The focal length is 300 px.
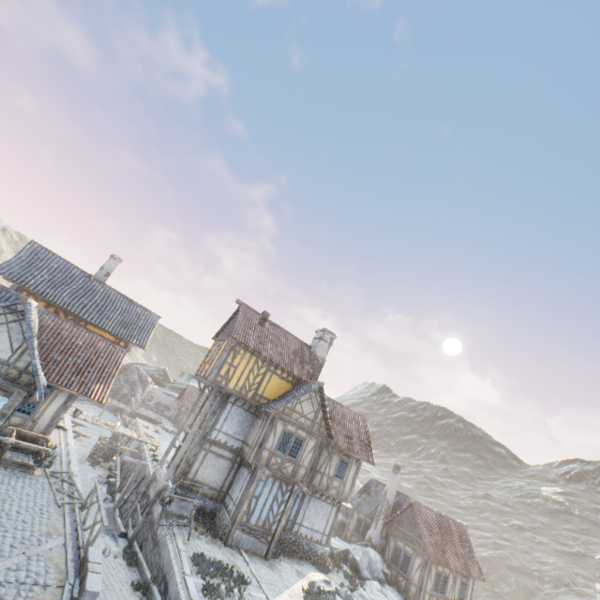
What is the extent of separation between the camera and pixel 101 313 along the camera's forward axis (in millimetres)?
22203

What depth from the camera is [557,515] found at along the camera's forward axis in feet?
234

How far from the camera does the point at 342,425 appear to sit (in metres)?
22.9

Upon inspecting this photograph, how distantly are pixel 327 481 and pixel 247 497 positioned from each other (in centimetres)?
630

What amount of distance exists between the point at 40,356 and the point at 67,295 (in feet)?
21.1

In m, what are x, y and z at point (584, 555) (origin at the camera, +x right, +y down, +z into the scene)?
(53.47, 48.01, 56.38)

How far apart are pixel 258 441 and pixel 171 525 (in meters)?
5.72

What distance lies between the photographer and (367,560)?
21.8 meters

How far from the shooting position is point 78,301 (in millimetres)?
21281

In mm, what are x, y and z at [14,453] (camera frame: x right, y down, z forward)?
(-13537, 7269, 14227)

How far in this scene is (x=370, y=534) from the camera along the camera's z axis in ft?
83.6

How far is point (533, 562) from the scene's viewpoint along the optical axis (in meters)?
51.2

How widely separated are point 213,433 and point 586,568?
251 ft

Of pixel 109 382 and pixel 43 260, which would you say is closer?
pixel 109 382

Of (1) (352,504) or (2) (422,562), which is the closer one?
(2) (422,562)

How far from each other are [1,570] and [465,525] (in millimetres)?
33165

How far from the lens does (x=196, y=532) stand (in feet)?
51.8

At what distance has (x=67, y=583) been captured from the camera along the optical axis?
8.71m

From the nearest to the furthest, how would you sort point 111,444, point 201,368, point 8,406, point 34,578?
1. point 34,578
2. point 8,406
3. point 201,368
4. point 111,444

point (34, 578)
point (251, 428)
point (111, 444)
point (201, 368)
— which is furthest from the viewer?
point (111, 444)

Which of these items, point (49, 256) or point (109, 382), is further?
point (49, 256)

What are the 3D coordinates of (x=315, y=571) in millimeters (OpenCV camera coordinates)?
(951, 16694, 18453)

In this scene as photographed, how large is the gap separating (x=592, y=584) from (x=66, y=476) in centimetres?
7747
